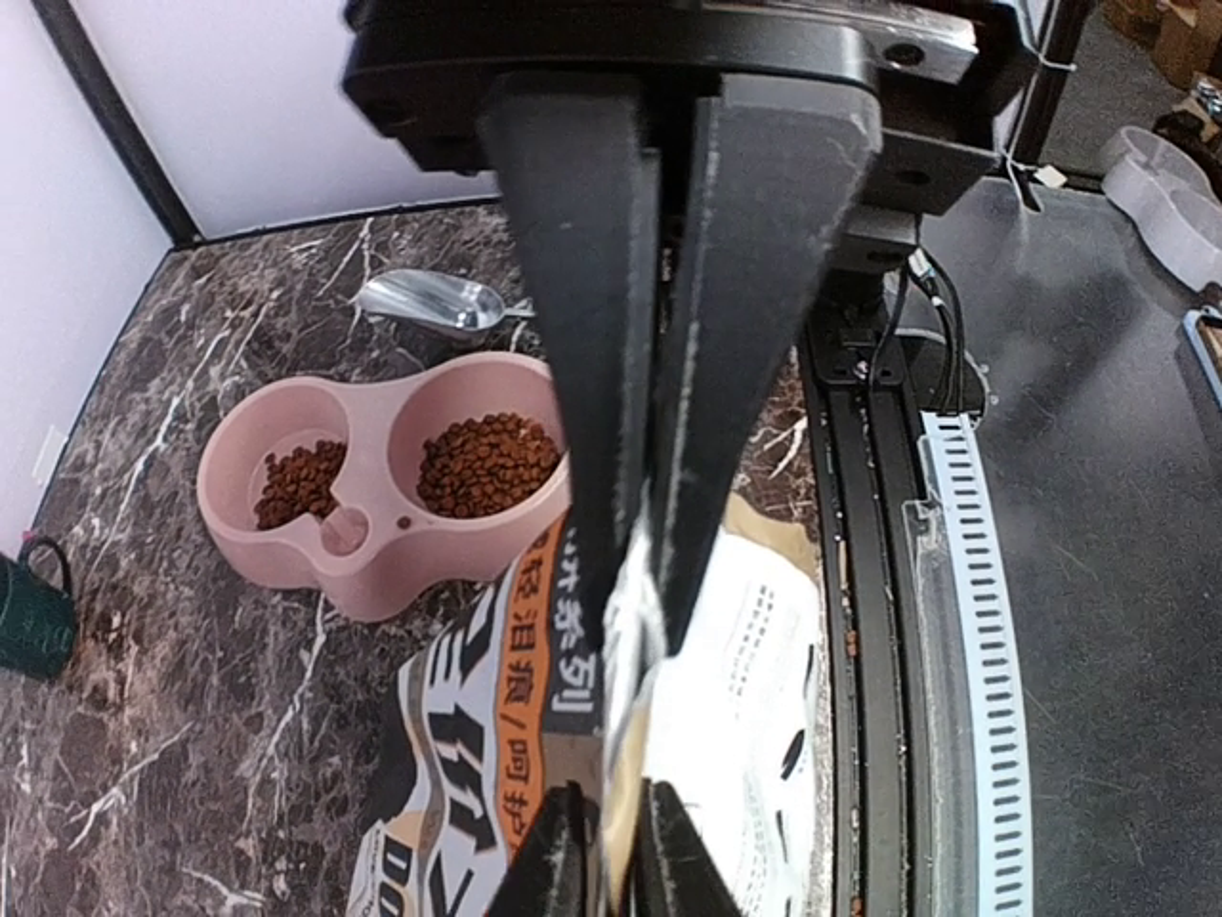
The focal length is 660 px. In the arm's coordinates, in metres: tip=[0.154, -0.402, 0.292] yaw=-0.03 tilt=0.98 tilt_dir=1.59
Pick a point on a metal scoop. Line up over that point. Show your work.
Metal scoop: pixel (461, 310)
Where the gripper would land: (610, 809)
Error right in the picture ≈ -0.126 m
Error up in the picture ≈ 0.353 m
Picture right, in the arm's axes = (cos(yaw), sin(yaw)) = (cos(-0.03), sin(-0.03)) = (1.000, -0.030)
Picture up, in the arm's axes = (-sin(yaw), cos(yaw)) = (0.030, 1.000)
Move = error right × picture right + error up × picture up = -0.126 × (1.000, -0.030) + 0.353 × (0.030, 1.000) = (-0.115, 0.357) m
New position = tip + move = (0.154, -0.402) + (-0.115, 0.357) = (0.039, -0.045) m
Length of the move = √((-0.115)² + 0.357²) = 0.375 m
Lined up before moving (within 0.02 m)? 0.375 ≥ 0.02, so no
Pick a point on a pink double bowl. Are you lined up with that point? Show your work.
Pink double bowl: pixel (379, 549)
Where the gripper would land: (610, 809)
Error right in the picture ≈ -0.154 m
Error up in the picture ≈ 0.153 m
Picture right, in the arm's axes = (cos(yaw), sin(yaw)) = (cos(-0.03), sin(-0.03)) = (1.000, -0.030)
Picture up, in the arm's axes = (-sin(yaw), cos(yaw)) = (0.030, 1.000)
Move = error right × picture right + error up × picture up = -0.154 × (1.000, -0.030) + 0.153 × (0.030, 1.000) = (-0.149, 0.158) m
New position = tip + move = (0.154, -0.402) + (-0.149, 0.158) = (0.005, -0.244) m
Length of the move = √((-0.149)² + 0.158²) = 0.217 m
Lined up (within 0.02 m)? 0.217 ≥ 0.02, so no
